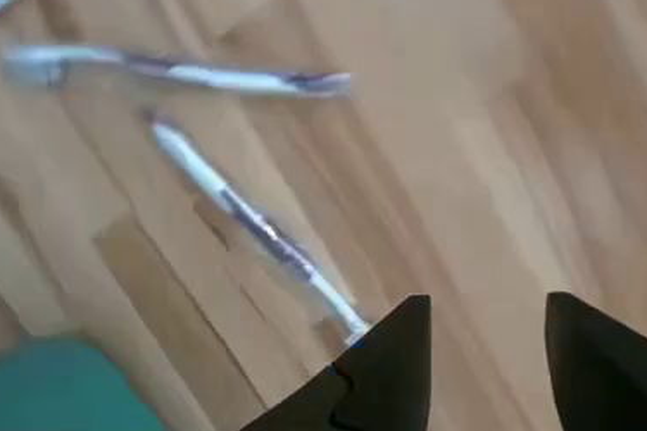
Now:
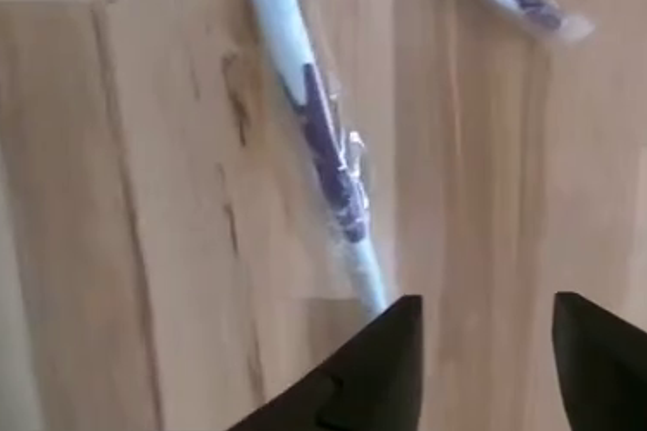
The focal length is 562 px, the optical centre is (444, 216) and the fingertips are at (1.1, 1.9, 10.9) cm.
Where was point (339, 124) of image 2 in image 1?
[263, 213]
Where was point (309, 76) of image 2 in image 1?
[227, 196]
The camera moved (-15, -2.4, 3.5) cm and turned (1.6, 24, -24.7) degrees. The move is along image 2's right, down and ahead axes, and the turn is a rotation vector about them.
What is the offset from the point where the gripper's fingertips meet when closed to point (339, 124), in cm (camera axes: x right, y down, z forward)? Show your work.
In image 1: (263, 213)
Lens distortion: small
With the camera's turn undone = (263, 213) rotated by (-1.6, -24, 24.7) degrees = (-28, 75)
Disparity in x = -28 - 339 = -367 px
Pixels from centre = -28 - 444 = -472 px
Depth = (focal length · move right - pixels from centre · move ahead) / disparity = (562 · (-15) - (-472) · 3.5) / (-367) = (-8430 - (-1652)) / (-367) = -6778 / (-367) = 18.5 cm
Right of the camera = (x - centre x) · depth / focal length = (339 - 444) · 18.5 / 562 = -3.5 cm
Down from the camera = (y - centre y) · depth / focal length = (124 - 216) · 18.5 / 562 = -3.0 cm
Offset = (right, down, depth) - fingertips = (-3.5, -3.0, 18.5) - (1.1, 1.9, 10.9) = (-4.6, -4.9, 7.6) cm
Between the fingers? no
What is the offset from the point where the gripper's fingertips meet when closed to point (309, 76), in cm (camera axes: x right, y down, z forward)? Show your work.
In image 1: (227, 196)
Lens distortion: small
With the camera's turn undone = (227, 196) rotated by (-1.6, -24, 24.7) degrees = (-71, 31)
Disparity in x = -71 - 309 = -380 px
Pixels from centre = -71 - 444 = -515 px
Depth = (focal length · move right - pixels from centre · move ahead) / disparity = (562 · (-15) - (-515) · 3.5) / (-380) = (-8430 - (-1802.5)) / (-380) = -6627.5 / (-380) = 17.4 cm
Right of the camera = (x - centre x) · depth / focal length = (309 - 444) · 17.4 / 562 = -4.2 cm
Down from the camera = (y - centre y) · depth / focal length = (76 - 216) · 17.4 / 562 = -4.3 cm
Offset = (right, down, depth) - fingertips = (-4.2, -4.3, 17.4) - (1.1, 1.9, 10.9) = (-5.3, -6.2, 6.5) cm
Between the fingers? no
